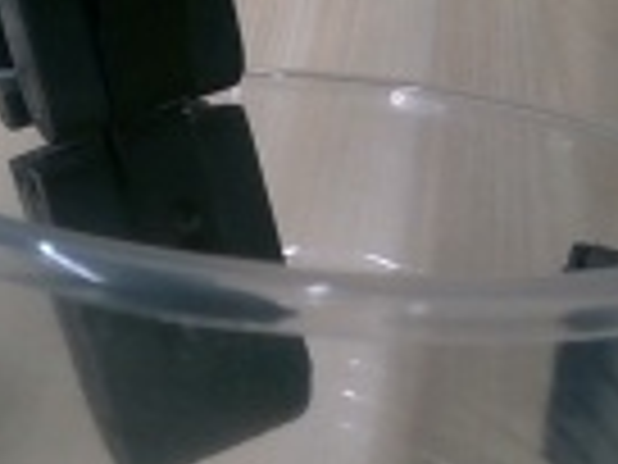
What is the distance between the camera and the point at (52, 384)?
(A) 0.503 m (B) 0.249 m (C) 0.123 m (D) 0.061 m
D
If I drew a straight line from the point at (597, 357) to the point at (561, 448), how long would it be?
0.007 m
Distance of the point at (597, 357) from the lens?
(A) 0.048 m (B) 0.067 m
B
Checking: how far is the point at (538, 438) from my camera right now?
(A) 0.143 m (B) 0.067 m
B
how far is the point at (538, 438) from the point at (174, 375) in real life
0.025 m
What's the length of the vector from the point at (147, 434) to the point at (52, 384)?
0.007 m
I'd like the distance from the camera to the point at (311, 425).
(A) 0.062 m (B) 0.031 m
A
